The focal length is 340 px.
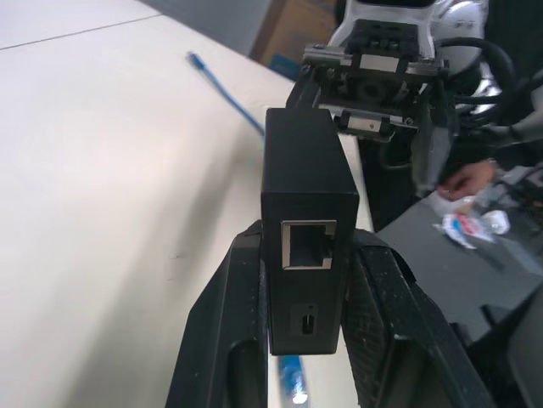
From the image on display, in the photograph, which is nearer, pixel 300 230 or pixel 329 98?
pixel 300 230

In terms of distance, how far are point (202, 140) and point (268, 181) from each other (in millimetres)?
278

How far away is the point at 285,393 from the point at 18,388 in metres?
0.125

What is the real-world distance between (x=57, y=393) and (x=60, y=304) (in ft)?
0.141

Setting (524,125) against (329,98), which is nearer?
(329,98)

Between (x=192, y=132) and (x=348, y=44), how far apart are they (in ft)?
0.676

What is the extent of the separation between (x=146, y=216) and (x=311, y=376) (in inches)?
5.88

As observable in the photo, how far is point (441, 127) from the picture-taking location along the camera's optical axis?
14.7 centimetres

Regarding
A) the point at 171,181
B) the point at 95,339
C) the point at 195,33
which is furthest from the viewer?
the point at 195,33

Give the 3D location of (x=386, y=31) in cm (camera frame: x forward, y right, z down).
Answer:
(17.0, 5.8, -8.9)

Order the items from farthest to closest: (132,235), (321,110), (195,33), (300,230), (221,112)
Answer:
(195,33)
(221,112)
(132,235)
(321,110)
(300,230)

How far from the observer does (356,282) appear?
2.91 inches

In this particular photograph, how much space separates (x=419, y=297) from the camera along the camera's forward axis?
64 millimetres

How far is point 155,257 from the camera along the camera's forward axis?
0.700ft

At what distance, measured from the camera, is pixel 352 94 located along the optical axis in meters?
0.181

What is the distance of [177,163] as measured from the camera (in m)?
0.291

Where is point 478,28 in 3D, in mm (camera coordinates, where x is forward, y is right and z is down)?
(262, 162, -140)

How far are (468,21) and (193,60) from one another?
1.124ft

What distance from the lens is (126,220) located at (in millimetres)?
224

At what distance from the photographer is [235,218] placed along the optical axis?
0.272 meters

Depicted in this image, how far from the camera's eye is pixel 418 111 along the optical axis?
6.60 inches

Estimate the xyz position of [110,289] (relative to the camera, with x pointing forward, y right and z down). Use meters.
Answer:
(0.185, -0.090, 0.046)
